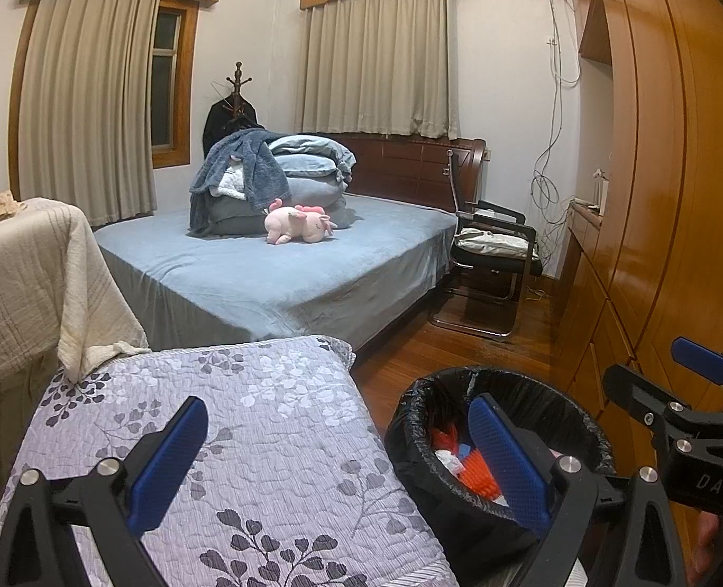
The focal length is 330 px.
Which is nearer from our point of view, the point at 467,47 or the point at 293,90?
the point at 467,47

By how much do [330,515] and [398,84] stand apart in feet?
8.99

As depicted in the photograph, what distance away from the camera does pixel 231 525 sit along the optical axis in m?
0.27

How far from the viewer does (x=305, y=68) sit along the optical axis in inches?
99.10

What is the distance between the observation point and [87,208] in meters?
1.71

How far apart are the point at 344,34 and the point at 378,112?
891mm

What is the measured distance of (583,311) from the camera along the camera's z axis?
3.511ft

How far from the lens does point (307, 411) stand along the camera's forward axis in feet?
1.48

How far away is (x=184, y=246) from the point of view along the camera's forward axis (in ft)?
4.23

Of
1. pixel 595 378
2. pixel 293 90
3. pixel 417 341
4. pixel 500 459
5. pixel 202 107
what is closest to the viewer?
pixel 500 459

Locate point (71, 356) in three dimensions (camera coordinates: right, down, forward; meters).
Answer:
(-0.487, 0.102, 0.374)

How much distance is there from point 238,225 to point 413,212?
1.14m

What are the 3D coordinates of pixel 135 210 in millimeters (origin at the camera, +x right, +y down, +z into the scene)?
(-1783, -688, 2068)

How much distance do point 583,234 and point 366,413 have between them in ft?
5.04

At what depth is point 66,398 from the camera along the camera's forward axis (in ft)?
1.20

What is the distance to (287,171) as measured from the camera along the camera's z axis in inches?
58.37

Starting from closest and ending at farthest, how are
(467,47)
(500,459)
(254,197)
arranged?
(500,459), (254,197), (467,47)

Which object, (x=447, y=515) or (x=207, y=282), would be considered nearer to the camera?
(x=447, y=515)

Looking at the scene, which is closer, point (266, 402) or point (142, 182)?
point (266, 402)

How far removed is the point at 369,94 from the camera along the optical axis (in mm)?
2365

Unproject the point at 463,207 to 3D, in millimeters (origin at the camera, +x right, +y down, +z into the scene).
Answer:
(523, -439, 1566)

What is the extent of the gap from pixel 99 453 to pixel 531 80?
9.504ft

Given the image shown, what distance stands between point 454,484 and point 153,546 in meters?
0.35
